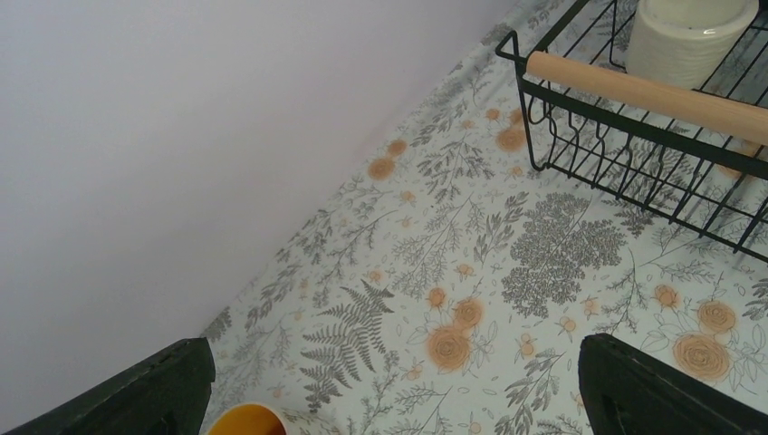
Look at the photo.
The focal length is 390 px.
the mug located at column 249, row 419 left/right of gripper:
Left.
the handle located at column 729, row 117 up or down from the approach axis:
Up.
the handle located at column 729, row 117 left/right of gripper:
Right.
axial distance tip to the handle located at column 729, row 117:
6.5 in.
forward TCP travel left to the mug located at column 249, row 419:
5.9 in.
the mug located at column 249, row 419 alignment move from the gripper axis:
Left 4.6 in, then down 8.6 in.
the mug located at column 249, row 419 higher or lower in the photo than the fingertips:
Lower.
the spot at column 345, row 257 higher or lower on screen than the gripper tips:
Higher.
